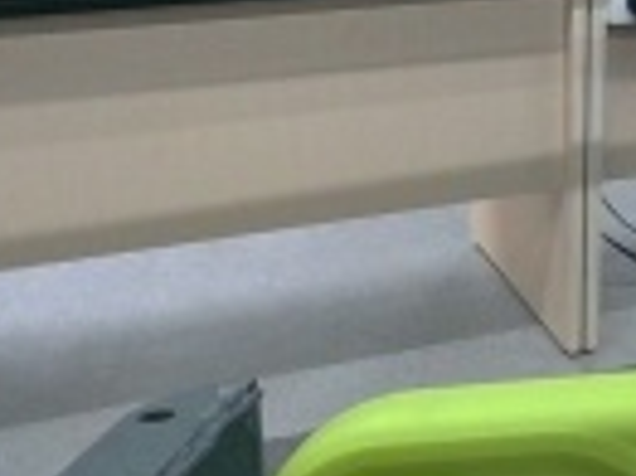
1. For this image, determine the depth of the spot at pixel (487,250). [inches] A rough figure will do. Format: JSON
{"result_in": 89}
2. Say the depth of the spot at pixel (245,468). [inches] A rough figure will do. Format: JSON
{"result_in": 4}
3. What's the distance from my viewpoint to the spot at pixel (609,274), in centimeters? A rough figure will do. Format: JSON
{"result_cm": 209}
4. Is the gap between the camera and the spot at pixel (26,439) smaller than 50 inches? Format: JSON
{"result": false}
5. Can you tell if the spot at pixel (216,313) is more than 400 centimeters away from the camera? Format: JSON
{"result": false}
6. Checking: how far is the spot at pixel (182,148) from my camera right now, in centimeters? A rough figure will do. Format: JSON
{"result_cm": 166}
